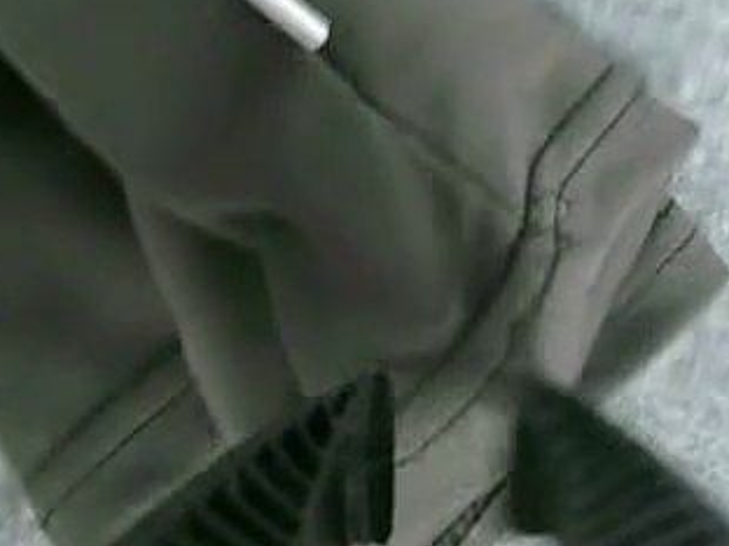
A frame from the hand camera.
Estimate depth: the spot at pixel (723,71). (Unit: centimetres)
approximately 19.2cm
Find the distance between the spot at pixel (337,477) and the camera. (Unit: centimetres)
approximately 11.1cm
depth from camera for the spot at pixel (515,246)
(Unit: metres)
approximately 0.144m
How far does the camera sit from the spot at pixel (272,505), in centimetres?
approximately 10.4cm
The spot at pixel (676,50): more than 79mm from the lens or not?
yes
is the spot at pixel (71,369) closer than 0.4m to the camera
yes
